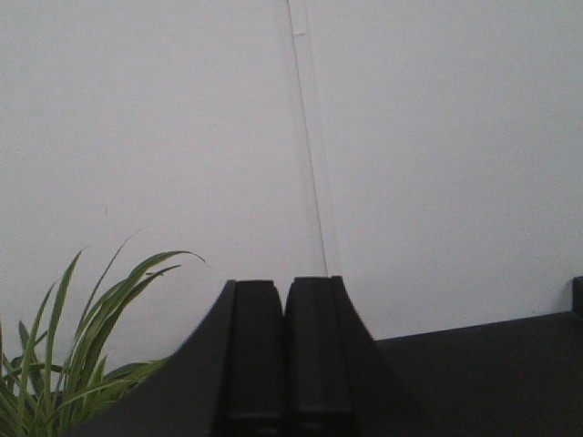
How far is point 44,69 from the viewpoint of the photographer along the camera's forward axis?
72.8cm

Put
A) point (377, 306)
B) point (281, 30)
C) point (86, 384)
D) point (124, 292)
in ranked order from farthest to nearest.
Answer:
1. point (377, 306)
2. point (281, 30)
3. point (124, 292)
4. point (86, 384)

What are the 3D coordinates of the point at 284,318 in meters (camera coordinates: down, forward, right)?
(0.027, 0.103, 0.000)

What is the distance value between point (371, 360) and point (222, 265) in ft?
2.44

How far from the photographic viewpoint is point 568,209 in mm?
823

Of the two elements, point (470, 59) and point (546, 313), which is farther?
point (546, 313)

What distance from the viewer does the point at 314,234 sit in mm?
810

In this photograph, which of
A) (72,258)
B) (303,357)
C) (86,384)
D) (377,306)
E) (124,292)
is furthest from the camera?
(377,306)

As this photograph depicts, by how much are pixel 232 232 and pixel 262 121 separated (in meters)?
0.20

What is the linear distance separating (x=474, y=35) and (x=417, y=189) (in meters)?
0.27

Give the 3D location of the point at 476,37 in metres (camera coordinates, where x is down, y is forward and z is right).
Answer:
(-0.273, 0.754, 0.322)

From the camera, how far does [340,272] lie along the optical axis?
2.707 ft

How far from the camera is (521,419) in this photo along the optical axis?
0.63 meters

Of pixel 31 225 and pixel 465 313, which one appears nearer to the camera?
pixel 31 225

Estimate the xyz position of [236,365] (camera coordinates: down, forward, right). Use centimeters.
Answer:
(3.2, 8.7, -0.9)

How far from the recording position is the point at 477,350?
786 millimetres

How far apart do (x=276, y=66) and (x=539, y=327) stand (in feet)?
2.19

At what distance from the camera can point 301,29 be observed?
739mm

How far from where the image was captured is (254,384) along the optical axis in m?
0.08

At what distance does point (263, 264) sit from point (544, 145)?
0.54 metres

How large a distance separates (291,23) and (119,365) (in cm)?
68.6

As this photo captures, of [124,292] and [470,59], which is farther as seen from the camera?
[470,59]

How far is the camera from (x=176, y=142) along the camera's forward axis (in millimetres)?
764
